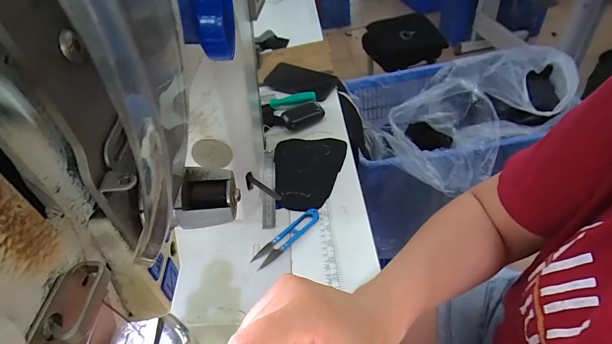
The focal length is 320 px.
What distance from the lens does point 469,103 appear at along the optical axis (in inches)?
29.67

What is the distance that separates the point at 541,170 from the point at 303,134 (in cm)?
40.9

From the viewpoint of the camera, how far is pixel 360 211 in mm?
471

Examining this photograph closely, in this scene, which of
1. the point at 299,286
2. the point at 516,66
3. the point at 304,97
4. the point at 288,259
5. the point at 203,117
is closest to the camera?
the point at 299,286

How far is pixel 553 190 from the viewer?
0.869ft

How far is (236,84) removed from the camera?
327 mm

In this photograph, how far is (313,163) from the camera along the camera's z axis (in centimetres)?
54.6

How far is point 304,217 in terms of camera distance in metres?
0.471

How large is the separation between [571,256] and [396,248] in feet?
2.341

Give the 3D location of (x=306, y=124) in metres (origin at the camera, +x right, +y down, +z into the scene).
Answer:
(0.001, -0.095, 0.634)

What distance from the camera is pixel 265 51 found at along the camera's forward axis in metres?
0.941

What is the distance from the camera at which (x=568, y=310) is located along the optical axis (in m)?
0.227

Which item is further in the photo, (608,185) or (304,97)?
(304,97)

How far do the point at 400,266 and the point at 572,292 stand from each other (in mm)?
124

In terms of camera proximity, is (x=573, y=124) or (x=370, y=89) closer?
(x=573, y=124)

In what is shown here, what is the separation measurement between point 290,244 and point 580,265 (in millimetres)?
309

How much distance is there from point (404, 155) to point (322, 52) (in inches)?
14.26

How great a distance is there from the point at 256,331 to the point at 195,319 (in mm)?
246

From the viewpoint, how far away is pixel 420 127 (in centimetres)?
92.8

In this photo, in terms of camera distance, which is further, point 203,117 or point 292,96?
point 292,96

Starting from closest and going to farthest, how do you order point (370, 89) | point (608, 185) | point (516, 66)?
point (608, 185)
point (516, 66)
point (370, 89)

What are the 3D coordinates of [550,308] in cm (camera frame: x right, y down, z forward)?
(18.7, 10.4, 24.2)

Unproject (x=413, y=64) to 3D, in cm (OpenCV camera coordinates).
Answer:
(61.2, -61.2, 180.2)
